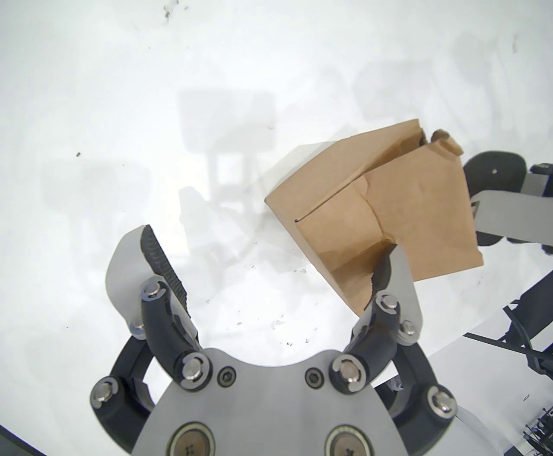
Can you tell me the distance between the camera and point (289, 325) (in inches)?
8.64

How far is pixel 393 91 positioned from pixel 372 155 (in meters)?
0.115

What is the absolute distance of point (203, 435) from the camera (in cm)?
4.8

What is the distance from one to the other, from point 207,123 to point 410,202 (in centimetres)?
13.7

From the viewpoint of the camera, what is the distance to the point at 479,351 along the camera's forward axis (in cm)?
165.5

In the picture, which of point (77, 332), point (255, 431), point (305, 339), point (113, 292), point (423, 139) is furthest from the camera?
point (305, 339)

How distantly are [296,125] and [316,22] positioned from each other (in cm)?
7.2

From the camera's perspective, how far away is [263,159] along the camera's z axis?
6.34 inches

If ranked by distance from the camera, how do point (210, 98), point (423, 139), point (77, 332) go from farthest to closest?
point (77, 332), point (210, 98), point (423, 139)

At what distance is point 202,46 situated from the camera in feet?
0.429

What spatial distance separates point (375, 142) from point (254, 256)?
0.409ft

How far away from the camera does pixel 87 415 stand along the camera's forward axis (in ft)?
0.667

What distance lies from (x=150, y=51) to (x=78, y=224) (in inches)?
5.12

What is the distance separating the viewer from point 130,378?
0.228 feet

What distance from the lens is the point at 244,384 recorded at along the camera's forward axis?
56 mm

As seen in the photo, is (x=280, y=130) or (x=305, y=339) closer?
(x=280, y=130)

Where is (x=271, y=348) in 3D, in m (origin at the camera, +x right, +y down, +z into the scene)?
(0.003, 0.126, 0.225)

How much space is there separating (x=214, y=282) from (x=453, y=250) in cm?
17.0

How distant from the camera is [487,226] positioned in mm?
99

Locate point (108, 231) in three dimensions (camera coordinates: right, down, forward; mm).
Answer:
(-121, -1, 152)

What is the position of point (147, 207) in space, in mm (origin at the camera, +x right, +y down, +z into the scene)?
(-92, -20, 153)

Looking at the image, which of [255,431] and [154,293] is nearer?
[255,431]

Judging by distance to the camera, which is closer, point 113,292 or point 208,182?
point 113,292
